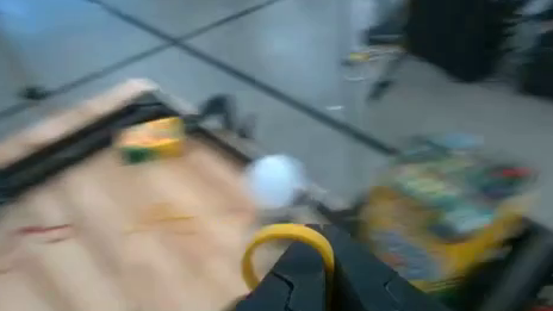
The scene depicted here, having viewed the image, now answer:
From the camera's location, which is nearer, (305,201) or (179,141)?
(305,201)

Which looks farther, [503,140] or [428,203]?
[503,140]

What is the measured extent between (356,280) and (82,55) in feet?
10.787

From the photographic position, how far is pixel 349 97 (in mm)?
2245

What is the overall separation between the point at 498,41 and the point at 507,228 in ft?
7.725

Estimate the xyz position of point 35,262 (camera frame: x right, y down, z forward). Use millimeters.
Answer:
(-327, 146, 524)

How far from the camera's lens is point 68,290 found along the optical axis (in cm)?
48.7

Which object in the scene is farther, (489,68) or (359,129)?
(489,68)

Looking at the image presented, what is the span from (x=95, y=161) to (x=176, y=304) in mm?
337

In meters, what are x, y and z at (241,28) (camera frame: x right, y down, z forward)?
(-0.276, -1.008, 3.111)

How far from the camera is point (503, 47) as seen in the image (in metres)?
2.229

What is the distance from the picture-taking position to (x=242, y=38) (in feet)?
9.717

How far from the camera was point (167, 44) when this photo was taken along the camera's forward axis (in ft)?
9.878

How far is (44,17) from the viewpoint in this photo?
11.652ft

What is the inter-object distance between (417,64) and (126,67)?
1988 millimetres

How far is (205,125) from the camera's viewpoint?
701 millimetres

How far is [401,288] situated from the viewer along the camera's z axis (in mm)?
66
